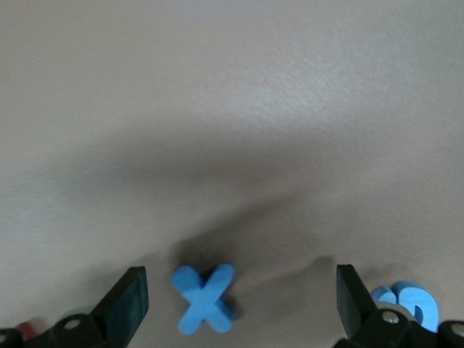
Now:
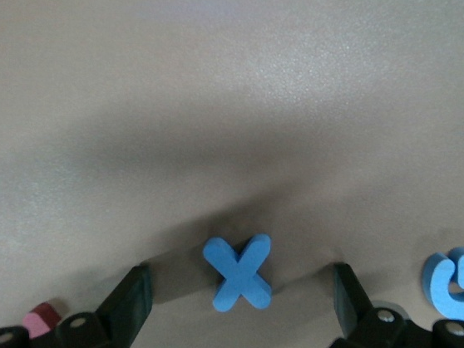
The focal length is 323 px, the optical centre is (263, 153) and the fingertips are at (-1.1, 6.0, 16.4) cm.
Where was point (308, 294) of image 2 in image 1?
[269, 319]
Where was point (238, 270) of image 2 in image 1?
[202, 297]
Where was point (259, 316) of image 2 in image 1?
[220, 340]
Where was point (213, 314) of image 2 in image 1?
[178, 337]
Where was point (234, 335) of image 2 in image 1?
out of view
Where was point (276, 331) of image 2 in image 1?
out of view
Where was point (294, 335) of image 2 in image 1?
out of view
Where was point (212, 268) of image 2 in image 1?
[179, 294]
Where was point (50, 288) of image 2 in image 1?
[31, 308]
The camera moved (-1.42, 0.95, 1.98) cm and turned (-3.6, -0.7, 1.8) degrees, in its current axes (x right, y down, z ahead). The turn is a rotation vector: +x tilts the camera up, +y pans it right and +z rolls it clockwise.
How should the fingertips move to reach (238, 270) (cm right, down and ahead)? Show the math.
In image 1: (202, 297)
Lens distortion: small
With the camera's turn undone = (202, 297) rotated by (3.6, 0.7, -1.8) degrees = (212, 275)
Disparity in x = 212 - 238 = -26 px
Pixels from centre = 212 - 263 = -51 px
Depth = (focal length * move right - pixels from centre * move ahead) / disparity = (323 * (-1.42) - (-51) * 1.98) / (-26) = (-458.66 - (-100.98)) / (-26) = -357.68 / (-26) = 13.8 cm
Right of the camera = (x - centre x) * depth / focal length = (238 - 263) * 13.8 / 323 = -1.1 cm
Down from the camera = (y - centre y) * depth / focal length = (270 - 153) * 13.8 / 323 = 5.0 cm
From the fingertips = (right, down, depth) - fingertips = (-1.1, 5.0, 13.8) - (-1.1, 6.0, 16.4) = (0.0, -1.0, -2.6) cm
Between the fingers? maybe
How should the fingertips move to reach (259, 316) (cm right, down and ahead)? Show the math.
In image 1: (220, 340)
Lens distortion: small
With the camera's turn undone = (220, 340) rotated by (3.6, 0.7, -1.8) degrees = (231, 315)
Disparity in x = 231 - 259 = -28 px
Pixels from centre = 231 - 263 = -32 px
Depth = (focal length * move right - pixels from centre * move ahead) / disparity = (323 * (-1.42) - (-32) * 1.98) / (-28) = (-458.66 - (-63.36)) / (-28) = -395.3 / (-28) = 14.1 cm
Right of the camera = (x - centre x) * depth / focal length = (259 - 263) * 14.1 / 323 = -0.2 cm
Down from the camera = (y - centre y) * depth / focal length = (316 - 153) * 14.1 / 323 = 7.1 cm
From the fingertips = (right, down, depth) - fingertips = (-0.2, 7.1, 14.1) - (-1.1, 6.0, 16.4) = (0.9, 1.1, -2.3) cm
Between the fingers? yes
